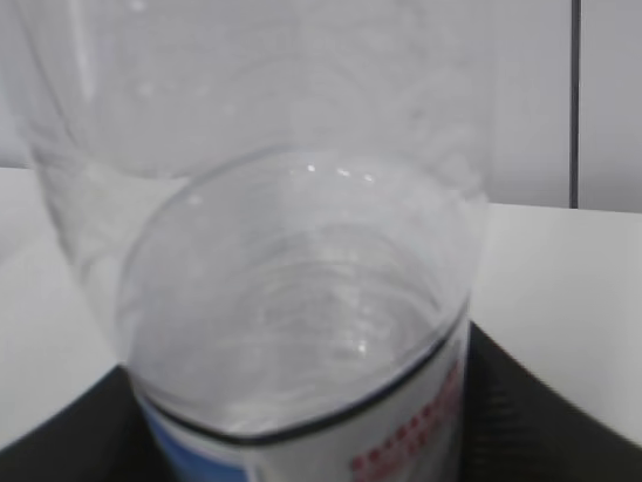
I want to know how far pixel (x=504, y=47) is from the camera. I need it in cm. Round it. The depth is 31 cm.
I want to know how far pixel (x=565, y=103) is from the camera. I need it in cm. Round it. The depth is 31 cm.
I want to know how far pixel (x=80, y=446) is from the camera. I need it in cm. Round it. The depth is 7 cm.
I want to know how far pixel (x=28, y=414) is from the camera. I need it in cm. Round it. The depth is 27 cm.
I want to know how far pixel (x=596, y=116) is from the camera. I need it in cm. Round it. The depth is 31 cm.
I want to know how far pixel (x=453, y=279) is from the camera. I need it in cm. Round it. The depth is 28 cm.
